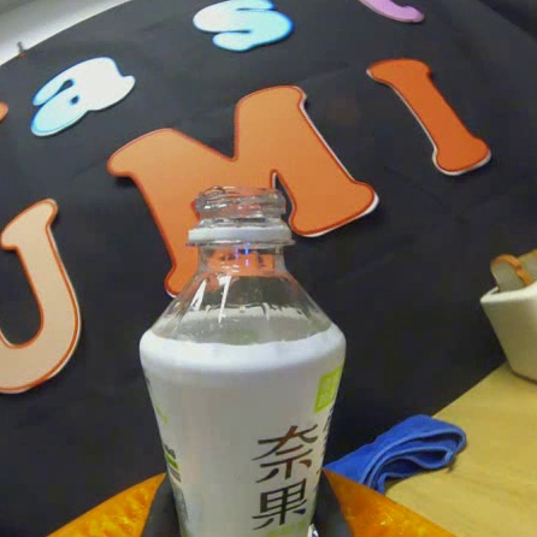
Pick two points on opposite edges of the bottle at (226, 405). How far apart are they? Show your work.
True size ≈ 4.8 cm
Edges: (149, 394), (329, 421)
Apparent size = sqrt((329 - 149)^2 + (421 - 394)^2) = 182 px
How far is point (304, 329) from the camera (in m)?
0.090
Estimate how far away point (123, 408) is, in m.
0.522
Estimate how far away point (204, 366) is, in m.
0.084
